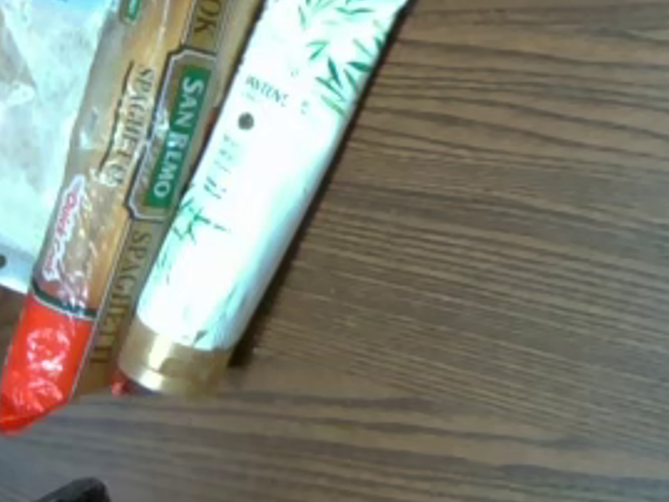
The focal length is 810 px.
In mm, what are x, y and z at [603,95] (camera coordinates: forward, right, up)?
(304, 105, 61)

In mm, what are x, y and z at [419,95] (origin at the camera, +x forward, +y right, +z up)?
(354, 38, 68)

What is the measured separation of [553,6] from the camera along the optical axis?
12.38 inches

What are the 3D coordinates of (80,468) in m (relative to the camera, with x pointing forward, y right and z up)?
(0.502, -0.140, -0.124)

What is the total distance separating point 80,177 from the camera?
0.388m

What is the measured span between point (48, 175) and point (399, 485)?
0.245 m

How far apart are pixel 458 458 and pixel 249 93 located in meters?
0.186

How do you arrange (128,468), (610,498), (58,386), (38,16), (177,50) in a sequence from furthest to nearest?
(128,468) > (38,16) > (58,386) > (177,50) > (610,498)

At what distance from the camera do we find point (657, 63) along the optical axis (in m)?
0.290

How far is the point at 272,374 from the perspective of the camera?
413 mm

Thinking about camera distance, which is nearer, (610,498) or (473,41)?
(610,498)

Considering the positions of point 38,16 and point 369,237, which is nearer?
point 369,237

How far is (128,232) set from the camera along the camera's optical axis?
15.31 inches

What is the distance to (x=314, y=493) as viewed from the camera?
1.315 feet

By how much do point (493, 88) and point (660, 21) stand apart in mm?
74

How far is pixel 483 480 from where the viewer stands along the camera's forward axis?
344 mm

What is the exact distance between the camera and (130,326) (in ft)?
1.343

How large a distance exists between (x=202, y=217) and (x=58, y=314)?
81 millimetres

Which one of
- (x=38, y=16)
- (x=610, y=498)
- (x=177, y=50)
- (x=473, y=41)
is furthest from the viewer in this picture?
(x=38, y=16)

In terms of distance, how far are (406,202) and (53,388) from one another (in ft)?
0.607

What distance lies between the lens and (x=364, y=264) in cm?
37.6

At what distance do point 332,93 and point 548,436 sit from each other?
0.571ft

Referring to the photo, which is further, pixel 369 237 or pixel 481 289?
pixel 369 237
